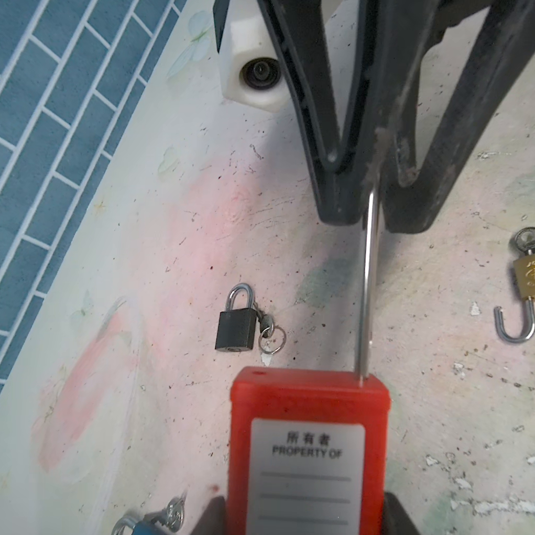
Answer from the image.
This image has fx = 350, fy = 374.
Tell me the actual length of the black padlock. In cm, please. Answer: 5.5 centimeters
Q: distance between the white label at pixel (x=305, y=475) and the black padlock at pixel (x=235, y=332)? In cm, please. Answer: 18.7 centimeters
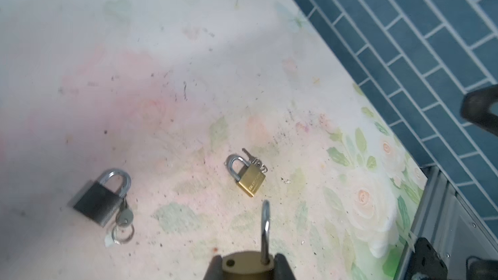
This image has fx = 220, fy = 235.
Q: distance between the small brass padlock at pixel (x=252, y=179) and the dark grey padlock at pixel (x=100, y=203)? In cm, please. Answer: 17.1 centimeters
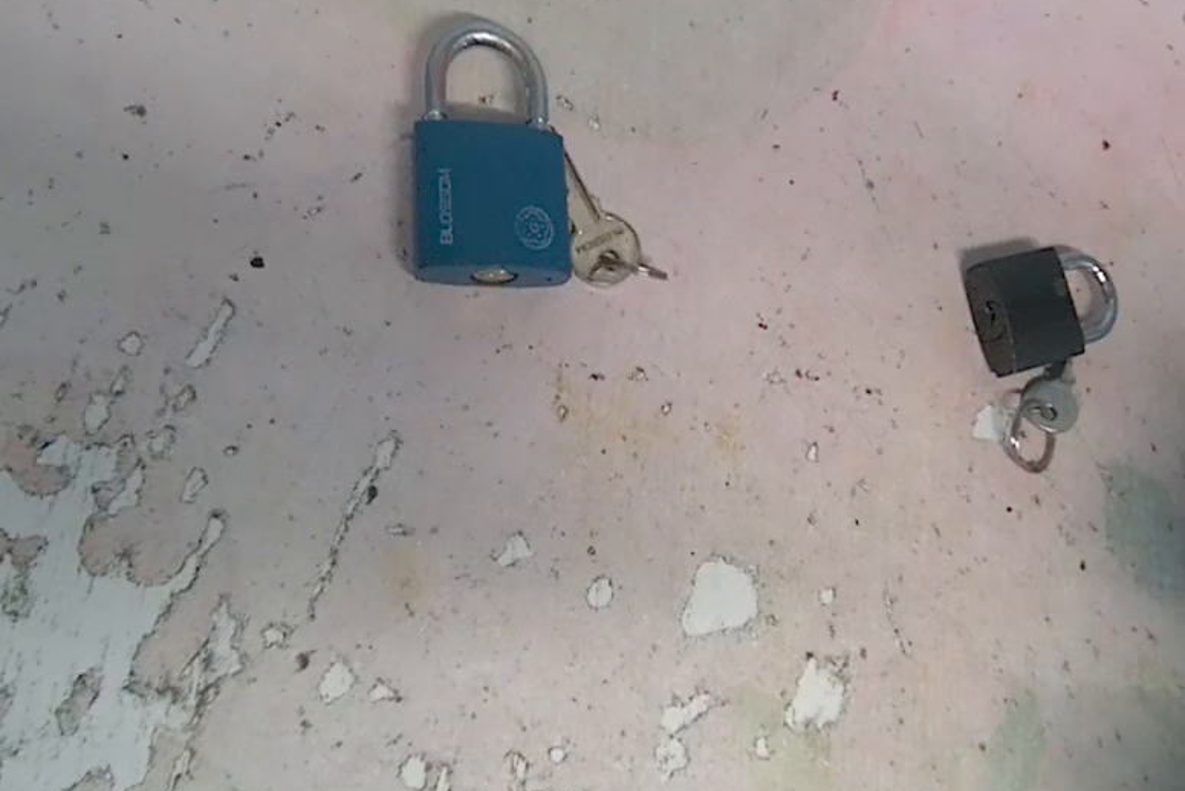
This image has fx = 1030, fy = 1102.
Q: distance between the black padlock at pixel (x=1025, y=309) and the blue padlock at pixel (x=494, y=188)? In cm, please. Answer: 15.8 centimeters
